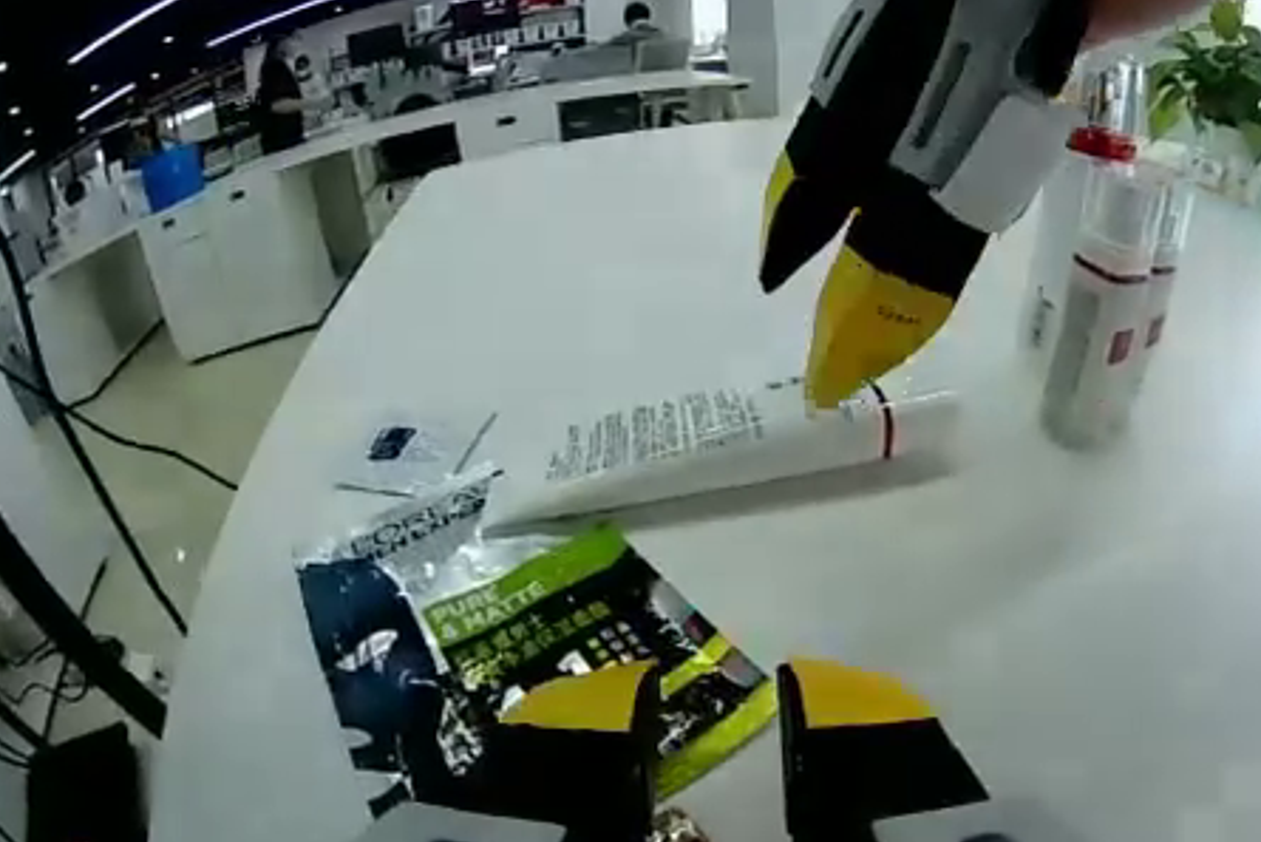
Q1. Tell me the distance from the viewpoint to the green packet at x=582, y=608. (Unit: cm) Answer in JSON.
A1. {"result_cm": 17.9}

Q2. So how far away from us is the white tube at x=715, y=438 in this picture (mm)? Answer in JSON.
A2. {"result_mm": 214}

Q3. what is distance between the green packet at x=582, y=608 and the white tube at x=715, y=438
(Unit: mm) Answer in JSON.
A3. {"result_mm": 76}

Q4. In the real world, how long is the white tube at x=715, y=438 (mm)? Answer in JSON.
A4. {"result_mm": 179}

